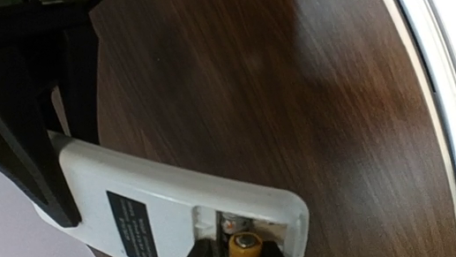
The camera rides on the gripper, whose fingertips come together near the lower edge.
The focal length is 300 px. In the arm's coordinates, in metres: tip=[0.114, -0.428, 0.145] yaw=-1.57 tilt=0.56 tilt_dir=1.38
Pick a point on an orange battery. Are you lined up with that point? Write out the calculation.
Orange battery: pixel (245, 245)
Going straight down, the gripper lands at: (235, 252)
Offset right in the image ≈ 0.007 m
Offset up in the image ≈ 0.014 m
Image right, in the arm's axes = (cos(yaw), sin(yaw)) = (cos(-1.57), sin(-1.57)) = (0.001, -1.000)
Image up, in the arm's axes = (-sin(yaw), cos(yaw)) = (1.000, 0.001)
Move = offset right × image right + offset up × image up = 0.007 × (0.001, -1.000) + 0.014 × (1.000, 0.001) = (0.014, -0.007) m
Goal = tip + move = (0.114, -0.428) + (0.014, -0.007) = (0.128, -0.435) m
Length of the move = √(0.014² + (-0.007)²) = 0.016 m
Lined up (within 0.02 m)? 0.016 < 0.02, so yes
